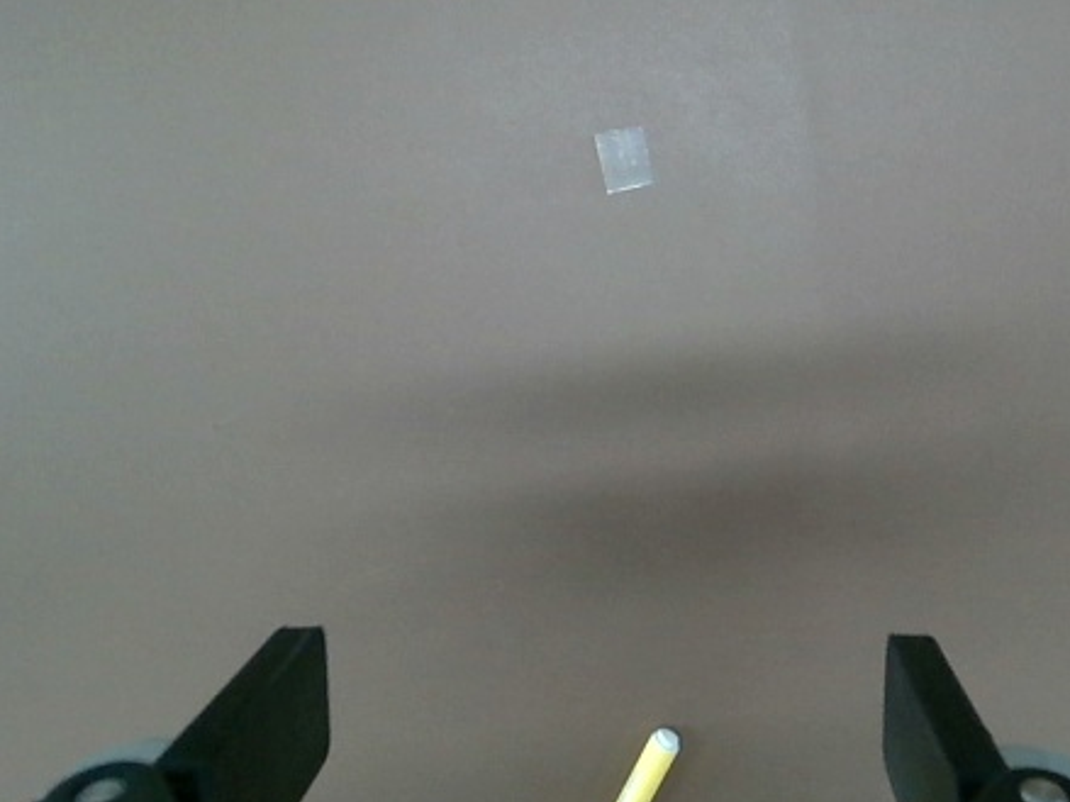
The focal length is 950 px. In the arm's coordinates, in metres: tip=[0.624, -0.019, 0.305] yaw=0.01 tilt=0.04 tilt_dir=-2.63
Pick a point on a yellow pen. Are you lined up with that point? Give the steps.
Yellow pen: at (664, 747)
Going straight down, the gripper lands at: (672, 351)
Offset right in the image ≈ -0.009 m
Offset up in the image ≈ -0.207 m
Image right, in the arm's axes = (cos(yaw), sin(yaw)) = (cos(0.01), sin(0.01)) = (1.000, 0.010)
Image up, in the arm's axes = (-sin(yaw), cos(yaw)) = (-0.010, 1.000)
Move = offset right * image right + offset up * image up = -0.009 * (1.000, 0.010) + (-0.207) * (-0.010, 1.000) = (-0.007, -0.207) m
Target = tip + move = (0.624, -0.019) + (-0.007, -0.207) = (0.617, -0.226) m
Distance to move = sqrt((-0.007)^2 + (-0.207)^2) = 0.207 m
Lined up (within 0.02 m)? 0.207 >= 0.02, so no
